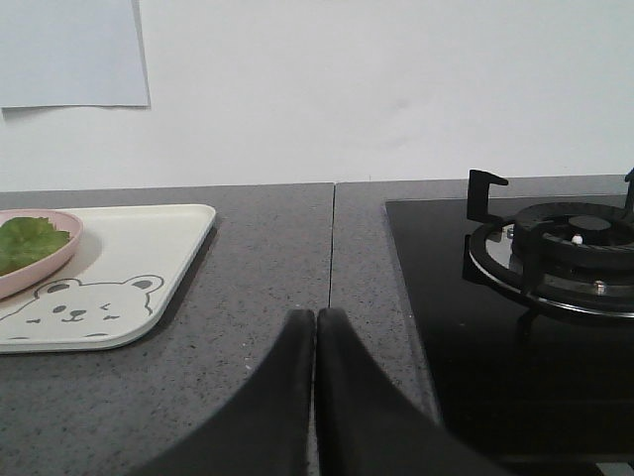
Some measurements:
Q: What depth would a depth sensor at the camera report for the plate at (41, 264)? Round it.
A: The camera is 41 centimetres from the plate at (41, 264).
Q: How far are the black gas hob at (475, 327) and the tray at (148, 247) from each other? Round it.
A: They're about 32 centimetres apart.
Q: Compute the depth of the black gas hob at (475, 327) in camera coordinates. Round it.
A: Approximately 33 centimetres.
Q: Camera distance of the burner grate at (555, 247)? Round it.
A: The camera is 37 centimetres from the burner grate at (555, 247).
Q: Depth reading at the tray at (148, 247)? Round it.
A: I'd estimate 49 centimetres.
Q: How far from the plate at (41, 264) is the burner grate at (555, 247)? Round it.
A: 41 centimetres or so.
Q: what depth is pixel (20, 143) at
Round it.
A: About 68 centimetres.
